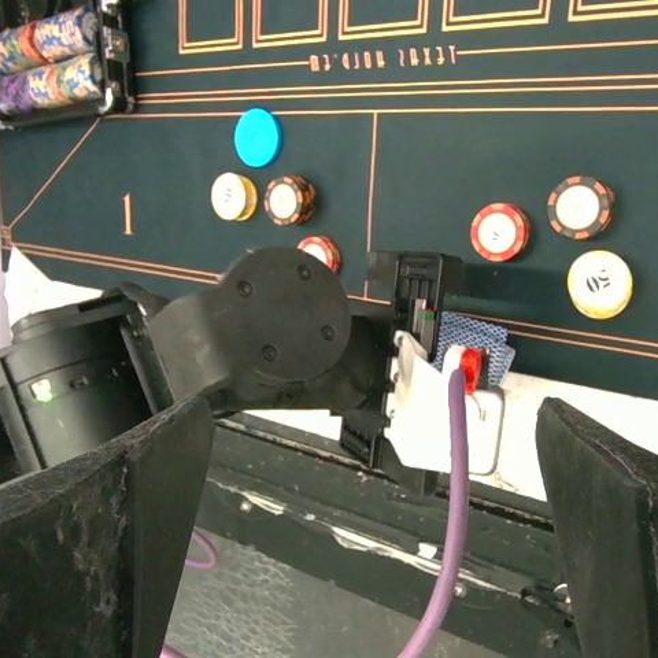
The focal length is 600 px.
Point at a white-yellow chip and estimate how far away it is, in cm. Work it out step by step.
Position in the image: (601, 273)
Endpoints: (600, 250), (600, 318)
Size in the image = 318 - 250 = 68 px
True size: about 4.5 cm
Depth = focal length * true size / size in the image = 600 * 4.5 / 68 = 39.7 cm
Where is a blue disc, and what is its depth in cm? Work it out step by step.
Position in the image: (258, 126)
Endpoints: (258, 108), (258, 167)
Size in the image = 167 - 108 = 59 px
True size: about 5.0 cm
Depth = focal length * true size / size in the image = 600 * 5.0 / 59 = 50.8 cm
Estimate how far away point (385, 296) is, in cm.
49.2
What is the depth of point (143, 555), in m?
0.11
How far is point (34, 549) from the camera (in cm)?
7.6
